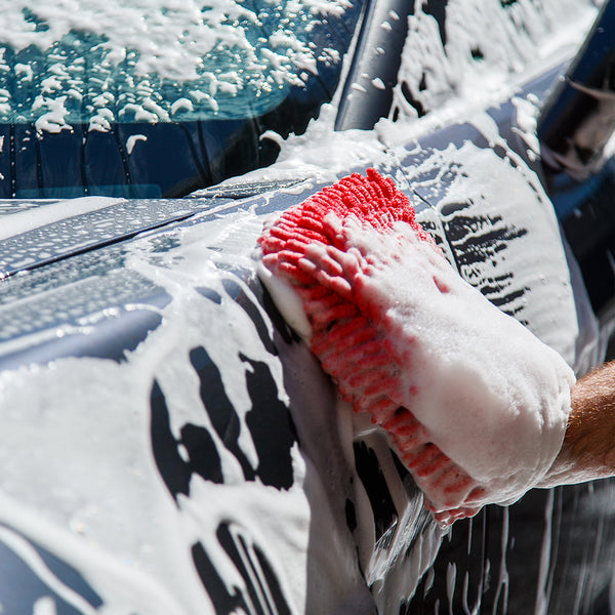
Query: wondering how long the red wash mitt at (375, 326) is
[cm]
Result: 23.0 centimetres
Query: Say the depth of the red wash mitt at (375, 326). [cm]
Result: 75.8 centimetres
